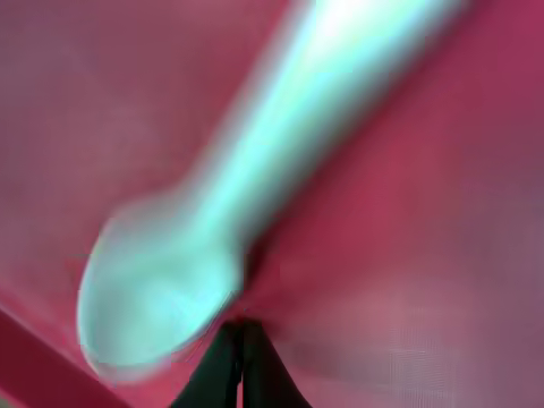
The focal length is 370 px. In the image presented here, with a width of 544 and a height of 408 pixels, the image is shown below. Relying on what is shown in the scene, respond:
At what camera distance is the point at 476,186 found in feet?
0.233

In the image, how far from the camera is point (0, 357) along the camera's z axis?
11.2cm

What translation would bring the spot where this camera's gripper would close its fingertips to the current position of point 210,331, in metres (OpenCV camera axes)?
(-0.009, 0.000, 0.005)

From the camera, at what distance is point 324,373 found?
0.322 feet

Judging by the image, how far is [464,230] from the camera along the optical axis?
75mm

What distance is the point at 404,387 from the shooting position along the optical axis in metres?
0.095

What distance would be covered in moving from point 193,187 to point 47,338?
0.276ft

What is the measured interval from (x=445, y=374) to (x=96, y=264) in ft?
0.304

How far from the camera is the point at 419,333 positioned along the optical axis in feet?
0.286

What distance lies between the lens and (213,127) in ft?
0.248

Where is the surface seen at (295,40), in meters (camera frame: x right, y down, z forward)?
(0.004, -0.029, 0.066)

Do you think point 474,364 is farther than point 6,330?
No

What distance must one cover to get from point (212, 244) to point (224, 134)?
0.088 ft

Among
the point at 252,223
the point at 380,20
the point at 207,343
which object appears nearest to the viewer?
the point at 380,20

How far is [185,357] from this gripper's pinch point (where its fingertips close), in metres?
0.024

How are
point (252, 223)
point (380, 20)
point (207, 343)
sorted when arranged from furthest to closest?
point (207, 343) → point (252, 223) → point (380, 20)

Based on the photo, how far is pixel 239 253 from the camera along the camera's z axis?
3.41 inches

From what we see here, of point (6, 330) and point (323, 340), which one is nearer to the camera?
point (323, 340)

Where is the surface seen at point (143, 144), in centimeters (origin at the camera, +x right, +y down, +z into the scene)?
(-2.9, -1.3, 8.0)

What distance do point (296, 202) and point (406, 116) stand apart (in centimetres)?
2.7

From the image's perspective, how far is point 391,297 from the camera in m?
0.084

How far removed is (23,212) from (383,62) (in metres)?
0.097

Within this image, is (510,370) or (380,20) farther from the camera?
(510,370)

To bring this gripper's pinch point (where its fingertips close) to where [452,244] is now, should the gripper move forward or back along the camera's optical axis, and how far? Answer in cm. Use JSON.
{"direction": "back", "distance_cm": 1.8}

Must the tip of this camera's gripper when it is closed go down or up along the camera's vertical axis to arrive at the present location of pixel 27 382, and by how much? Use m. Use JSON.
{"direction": "down", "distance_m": 0.024}

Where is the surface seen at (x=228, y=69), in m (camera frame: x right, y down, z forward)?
(-0.008, -0.026, 0.070)
